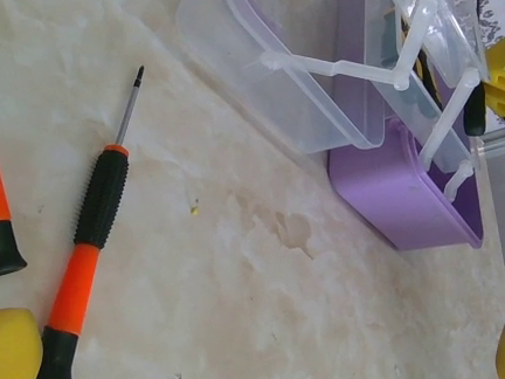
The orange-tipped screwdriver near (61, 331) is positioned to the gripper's left.
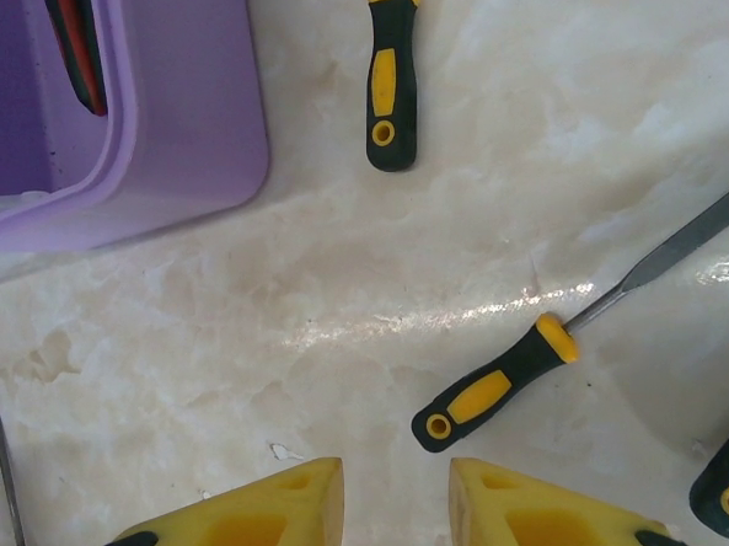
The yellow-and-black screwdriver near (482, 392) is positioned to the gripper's right.
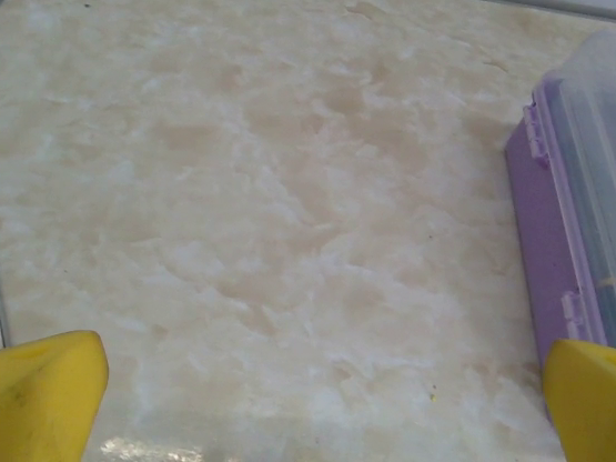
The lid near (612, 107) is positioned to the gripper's right.
